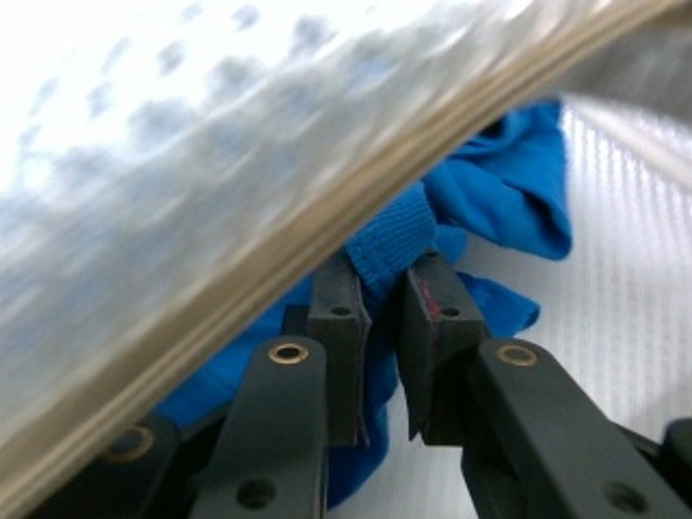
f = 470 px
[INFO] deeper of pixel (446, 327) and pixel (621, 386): Pixel (621, 386).
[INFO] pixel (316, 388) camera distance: 6 cm.
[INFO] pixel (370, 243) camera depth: 9 cm.
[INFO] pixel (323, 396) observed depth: 6 cm.
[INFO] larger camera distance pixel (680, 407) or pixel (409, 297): Pixel (680, 407).
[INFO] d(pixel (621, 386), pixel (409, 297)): 8 cm.
